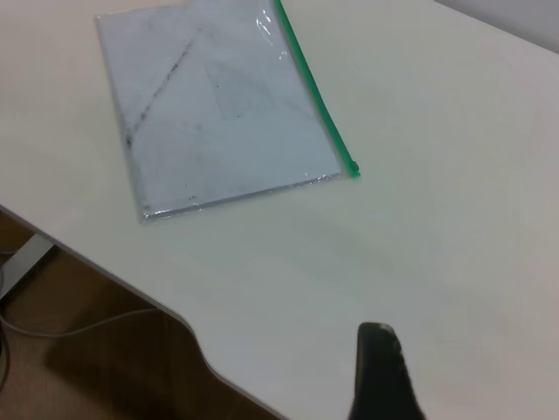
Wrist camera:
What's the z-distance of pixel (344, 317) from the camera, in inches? It's about 19.4 inches away.
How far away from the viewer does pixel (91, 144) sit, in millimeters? I'd say 579 millimeters.
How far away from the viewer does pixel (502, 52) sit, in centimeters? Close to 70.3 centimeters.
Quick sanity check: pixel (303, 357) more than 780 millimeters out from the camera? nope
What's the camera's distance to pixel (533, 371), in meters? Estimated at 0.478 meters.
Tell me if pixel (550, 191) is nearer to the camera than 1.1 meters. yep
